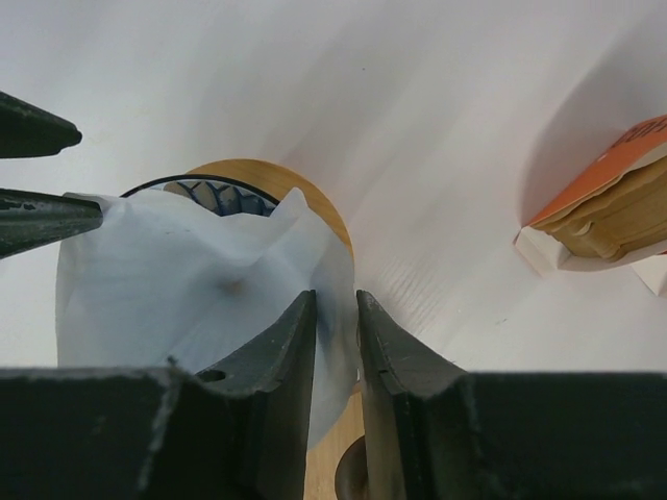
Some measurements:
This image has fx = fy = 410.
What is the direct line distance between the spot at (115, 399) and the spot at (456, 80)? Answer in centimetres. Looks like 37.1 centimetres.
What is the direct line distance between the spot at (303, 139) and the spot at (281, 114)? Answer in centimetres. Looks like 2.8 centimetres.
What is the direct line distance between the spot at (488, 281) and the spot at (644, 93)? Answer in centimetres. Looks like 21.4 centimetres.
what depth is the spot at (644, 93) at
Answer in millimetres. Estimated at 355 millimetres.
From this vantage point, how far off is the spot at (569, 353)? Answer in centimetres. 38.4 centimetres from the camera.
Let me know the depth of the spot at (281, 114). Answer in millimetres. The camera is 343 millimetres from the spot at (281, 114).
